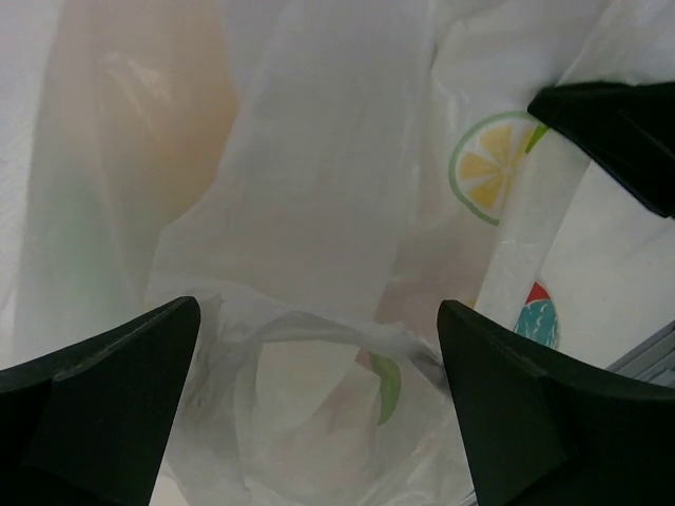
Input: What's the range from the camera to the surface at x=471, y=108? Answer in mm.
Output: Maybe 267 mm.
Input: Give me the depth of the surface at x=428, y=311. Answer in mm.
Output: Depth: 317 mm.
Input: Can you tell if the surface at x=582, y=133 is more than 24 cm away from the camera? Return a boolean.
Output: False
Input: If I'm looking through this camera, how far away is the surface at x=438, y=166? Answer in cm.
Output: Depth: 28.6 cm.
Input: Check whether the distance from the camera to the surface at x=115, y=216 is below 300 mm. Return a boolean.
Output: True
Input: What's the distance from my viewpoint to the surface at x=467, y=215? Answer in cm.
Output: 29.9 cm or so.
